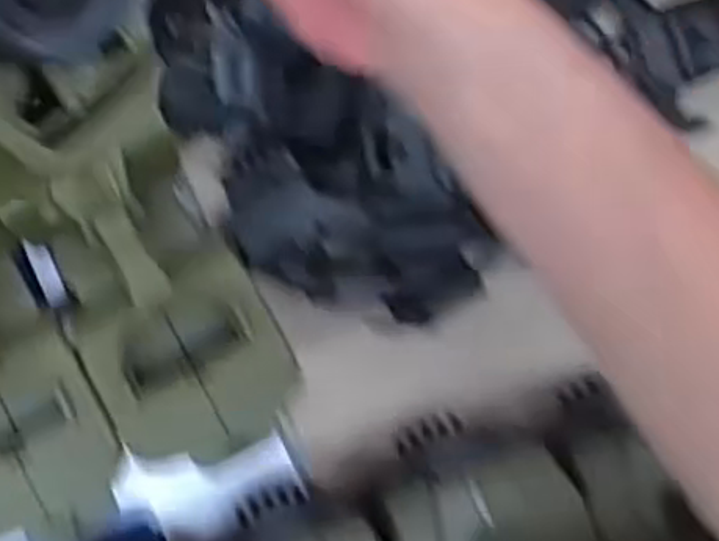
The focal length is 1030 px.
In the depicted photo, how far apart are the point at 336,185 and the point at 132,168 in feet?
0.316

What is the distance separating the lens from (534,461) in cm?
44.1

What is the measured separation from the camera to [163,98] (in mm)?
479

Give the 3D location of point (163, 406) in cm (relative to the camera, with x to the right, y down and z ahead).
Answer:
(-8.1, 5.6, 41.9)

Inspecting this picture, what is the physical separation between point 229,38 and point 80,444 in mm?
182

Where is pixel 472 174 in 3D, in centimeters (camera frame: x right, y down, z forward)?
(3.1, -2.8, 30.5)

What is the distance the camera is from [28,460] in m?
0.406

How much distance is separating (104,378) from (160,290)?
4.3cm

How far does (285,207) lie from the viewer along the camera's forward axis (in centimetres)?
46.3

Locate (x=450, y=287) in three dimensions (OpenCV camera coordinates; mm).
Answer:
(38, 7, 464)

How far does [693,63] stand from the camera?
20.10 inches

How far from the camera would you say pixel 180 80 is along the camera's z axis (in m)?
0.478

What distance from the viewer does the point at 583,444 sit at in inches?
18.08

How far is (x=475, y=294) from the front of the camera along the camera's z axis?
1.515ft

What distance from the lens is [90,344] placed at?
420 mm
